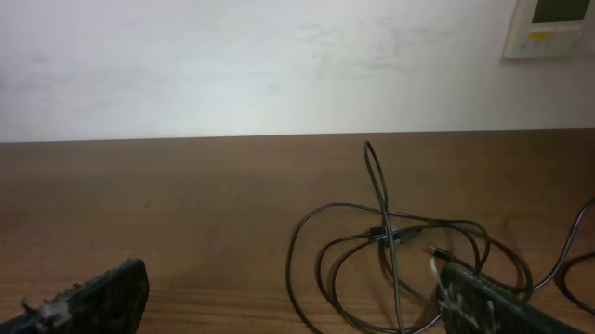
- the surface at column 26, row 271 depth from viewpoint (cm): 33.1
- depth of the surface at column 134, row 145 (cm): 62.4
- range the surface at column 58, row 146 to the surface at column 26, row 271 (cm): 40.5
